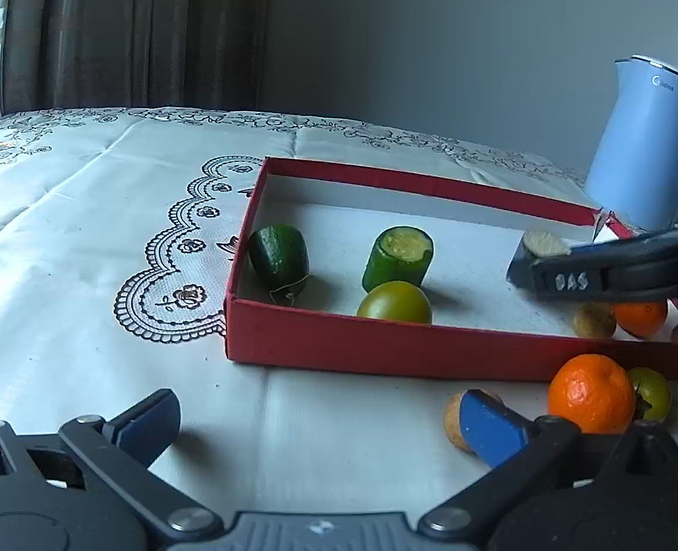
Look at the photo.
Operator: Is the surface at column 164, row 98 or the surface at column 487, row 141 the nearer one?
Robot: the surface at column 164, row 98
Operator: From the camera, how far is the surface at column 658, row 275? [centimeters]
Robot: 15.2cm
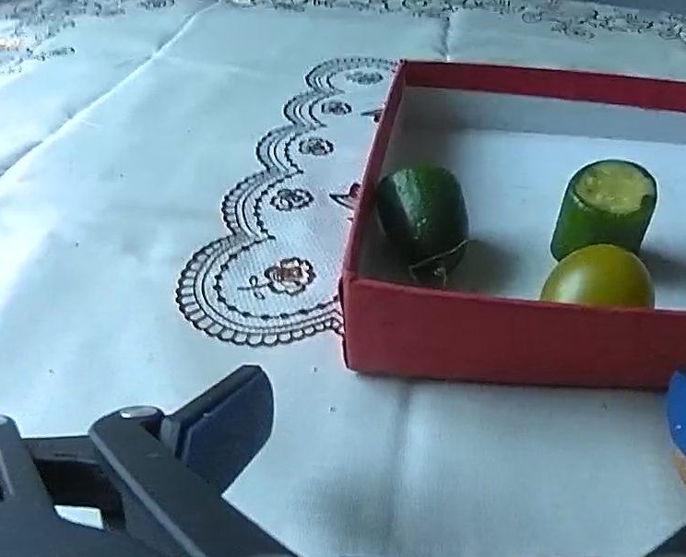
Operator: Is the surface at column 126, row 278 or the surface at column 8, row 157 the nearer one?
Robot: the surface at column 126, row 278
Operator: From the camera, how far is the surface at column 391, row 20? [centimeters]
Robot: 50.8cm
